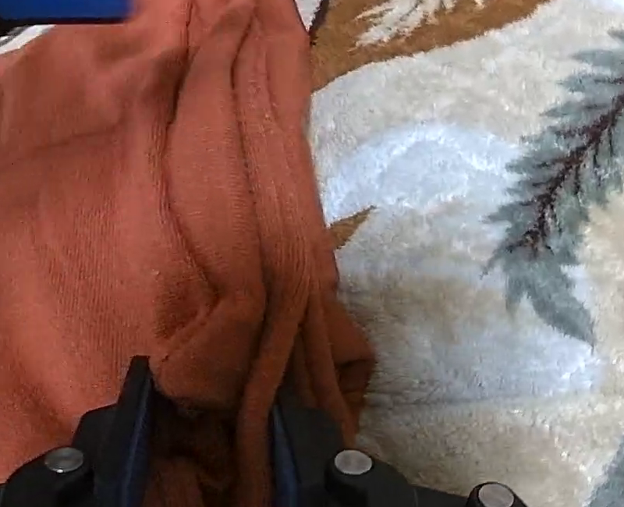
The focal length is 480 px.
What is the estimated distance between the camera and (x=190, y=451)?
10.0cm

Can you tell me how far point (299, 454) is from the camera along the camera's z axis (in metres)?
0.083

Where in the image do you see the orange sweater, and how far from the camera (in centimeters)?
[71, 218], 14.6 centimeters

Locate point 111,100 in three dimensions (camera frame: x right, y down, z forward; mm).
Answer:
(-79, -63, 175)

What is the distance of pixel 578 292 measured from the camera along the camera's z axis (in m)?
0.122

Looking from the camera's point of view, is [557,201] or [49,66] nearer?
[557,201]

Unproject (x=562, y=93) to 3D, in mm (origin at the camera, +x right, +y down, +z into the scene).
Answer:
(98, -58, 157)

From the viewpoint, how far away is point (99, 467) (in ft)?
0.234

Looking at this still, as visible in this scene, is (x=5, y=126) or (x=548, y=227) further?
(x=5, y=126)

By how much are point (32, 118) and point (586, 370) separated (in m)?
0.232

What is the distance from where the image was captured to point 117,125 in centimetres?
16.4

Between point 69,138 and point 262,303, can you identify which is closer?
point 262,303

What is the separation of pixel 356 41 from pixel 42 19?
0.433ft

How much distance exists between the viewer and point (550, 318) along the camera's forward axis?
11.9cm

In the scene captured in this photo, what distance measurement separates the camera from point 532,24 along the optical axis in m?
0.175

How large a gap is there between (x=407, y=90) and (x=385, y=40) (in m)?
0.035

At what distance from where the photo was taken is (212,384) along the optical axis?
0.325ft

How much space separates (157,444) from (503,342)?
0.089 meters
